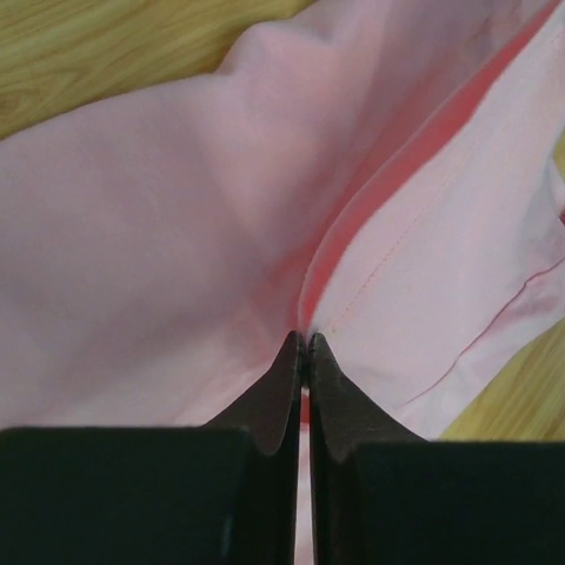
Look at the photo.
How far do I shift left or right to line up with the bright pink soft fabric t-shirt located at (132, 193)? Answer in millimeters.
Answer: left 53 mm
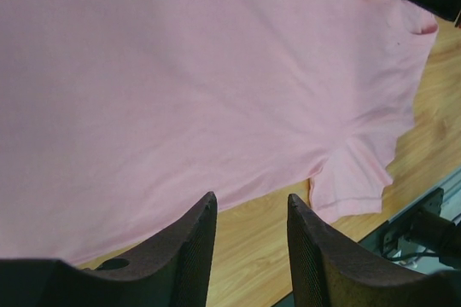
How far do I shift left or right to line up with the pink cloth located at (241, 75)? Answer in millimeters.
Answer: left 11 mm
